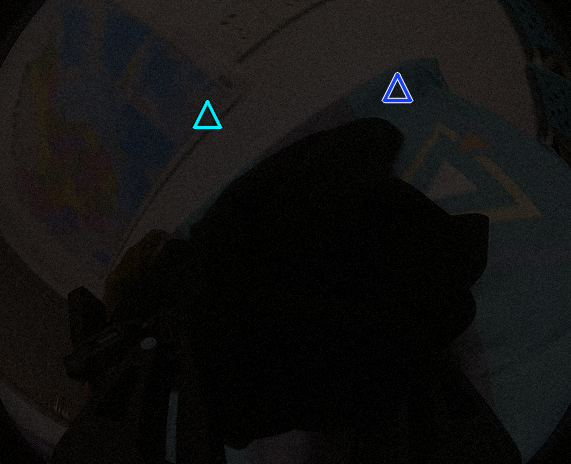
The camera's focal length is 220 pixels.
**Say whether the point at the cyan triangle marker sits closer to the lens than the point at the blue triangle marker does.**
no

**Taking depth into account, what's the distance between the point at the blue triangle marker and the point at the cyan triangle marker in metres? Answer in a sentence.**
In the real scene, the point at the blue triangle marker and the point at the cyan triangle marker are separated by 0.319 m, point to point.

